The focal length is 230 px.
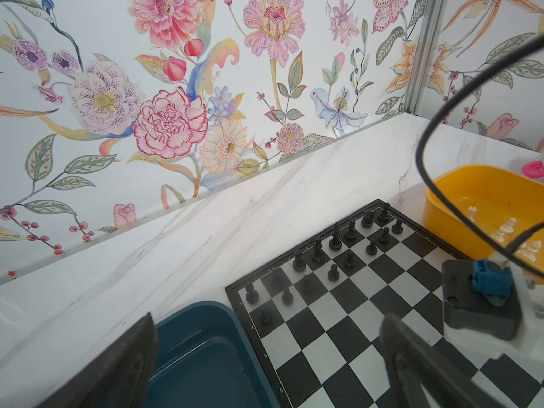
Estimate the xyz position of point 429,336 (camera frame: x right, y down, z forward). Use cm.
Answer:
(17.9, 14.0, 26.6)

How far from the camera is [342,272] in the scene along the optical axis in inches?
13.27

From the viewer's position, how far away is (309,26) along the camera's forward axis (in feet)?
1.725

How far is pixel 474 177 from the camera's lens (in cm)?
41.5

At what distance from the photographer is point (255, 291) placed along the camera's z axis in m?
0.323

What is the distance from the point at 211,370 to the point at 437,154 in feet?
2.057

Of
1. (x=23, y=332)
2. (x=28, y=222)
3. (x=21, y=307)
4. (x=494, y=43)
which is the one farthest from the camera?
(x=494, y=43)

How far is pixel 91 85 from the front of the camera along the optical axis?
0.389 metres

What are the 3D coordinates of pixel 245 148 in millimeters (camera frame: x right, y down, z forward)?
(-68, -136, 593)

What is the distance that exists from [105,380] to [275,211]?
16.44 inches

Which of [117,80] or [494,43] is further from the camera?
[494,43]

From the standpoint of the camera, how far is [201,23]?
1.392 feet

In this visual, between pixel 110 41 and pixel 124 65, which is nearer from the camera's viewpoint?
pixel 110 41

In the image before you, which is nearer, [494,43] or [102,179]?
[102,179]

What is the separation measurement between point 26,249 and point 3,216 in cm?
7.8

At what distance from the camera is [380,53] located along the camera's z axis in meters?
0.653

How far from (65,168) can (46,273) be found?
191 millimetres

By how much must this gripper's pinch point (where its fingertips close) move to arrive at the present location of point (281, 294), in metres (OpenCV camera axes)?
(0.014, 0.069, 0.228)

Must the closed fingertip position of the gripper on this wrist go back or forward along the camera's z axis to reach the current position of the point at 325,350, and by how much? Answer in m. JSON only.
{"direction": "forward", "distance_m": 0.173}

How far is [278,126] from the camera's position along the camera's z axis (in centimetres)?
61.3

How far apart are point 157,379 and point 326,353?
0.670ft

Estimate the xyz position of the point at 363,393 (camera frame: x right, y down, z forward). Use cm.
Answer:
(9.3, 17.8, 23.7)

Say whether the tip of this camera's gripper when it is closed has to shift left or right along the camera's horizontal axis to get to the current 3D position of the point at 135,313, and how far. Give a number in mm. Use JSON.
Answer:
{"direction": "left", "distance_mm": 206}

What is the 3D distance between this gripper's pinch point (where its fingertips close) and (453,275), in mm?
132

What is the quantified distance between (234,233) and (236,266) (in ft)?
0.239

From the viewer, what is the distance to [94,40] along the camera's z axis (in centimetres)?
36.5

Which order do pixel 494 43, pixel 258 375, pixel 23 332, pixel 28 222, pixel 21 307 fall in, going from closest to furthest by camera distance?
pixel 258 375
pixel 23 332
pixel 21 307
pixel 28 222
pixel 494 43
